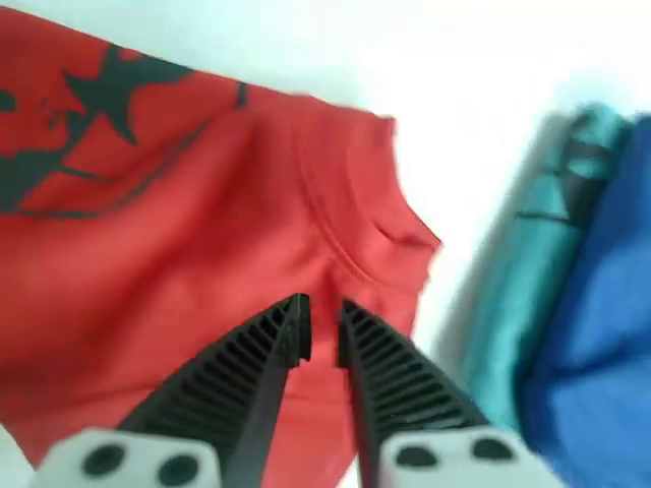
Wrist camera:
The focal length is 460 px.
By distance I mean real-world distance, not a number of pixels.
How far would I have to move to get from the spot at (163, 129) to the spot at (491, 36) in a straight line?
approximately 13.6 centimetres
In this picture, how far from the camera is the spot at (397, 145)?
approximately 18.9 centimetres
What's the distance to the spot at (139, 94) from the camera position?
approximately 17.1 centimetres
For the log: distance between the spot at (397, 145) and the spot at (139, 94)?
approximately 10.1 centimetres
Given the spot at (491, 36) and the spot at (409, 450), return the one closer to the camera.
the spot at (409, 450)
